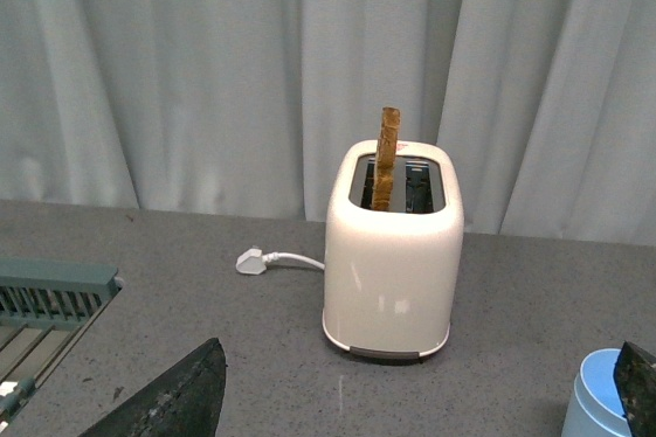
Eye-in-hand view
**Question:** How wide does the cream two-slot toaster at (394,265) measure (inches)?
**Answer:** 4.9

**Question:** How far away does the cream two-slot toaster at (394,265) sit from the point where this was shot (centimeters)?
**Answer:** 42.1

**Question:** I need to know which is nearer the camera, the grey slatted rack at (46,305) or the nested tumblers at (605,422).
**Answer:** nested tumblers

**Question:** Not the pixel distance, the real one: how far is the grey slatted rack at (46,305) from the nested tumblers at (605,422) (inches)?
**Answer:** 26.0

